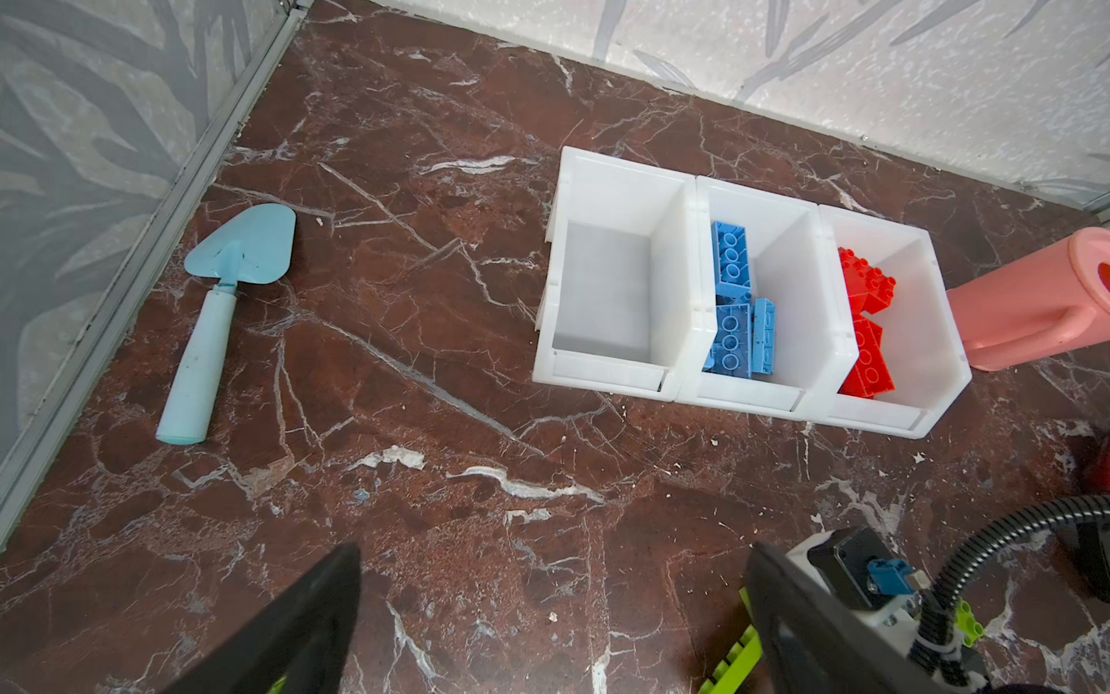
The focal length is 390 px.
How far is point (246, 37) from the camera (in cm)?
45.1
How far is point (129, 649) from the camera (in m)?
0.24
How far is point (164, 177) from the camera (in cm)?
38.2
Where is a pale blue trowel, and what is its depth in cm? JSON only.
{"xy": [244, 251], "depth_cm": 30.2}
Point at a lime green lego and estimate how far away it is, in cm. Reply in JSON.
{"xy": [734, 668], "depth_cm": 27.7}
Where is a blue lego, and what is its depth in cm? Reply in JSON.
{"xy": [730, 242], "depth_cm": 37.1}
